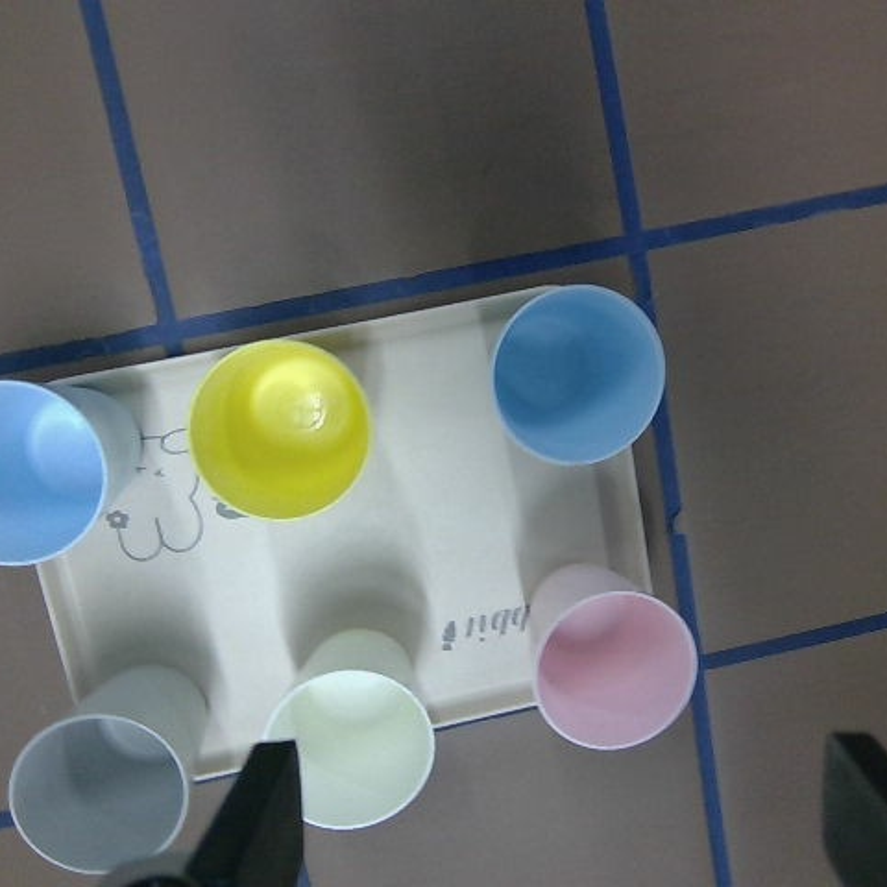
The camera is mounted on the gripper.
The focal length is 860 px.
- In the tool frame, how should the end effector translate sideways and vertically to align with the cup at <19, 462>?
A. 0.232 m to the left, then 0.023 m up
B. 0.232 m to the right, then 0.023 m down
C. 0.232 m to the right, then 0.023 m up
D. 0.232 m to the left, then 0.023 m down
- A.
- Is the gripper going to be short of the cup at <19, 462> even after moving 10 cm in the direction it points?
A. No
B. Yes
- B.
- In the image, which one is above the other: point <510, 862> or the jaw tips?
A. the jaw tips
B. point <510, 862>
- A.
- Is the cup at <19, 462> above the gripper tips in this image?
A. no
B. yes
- B.
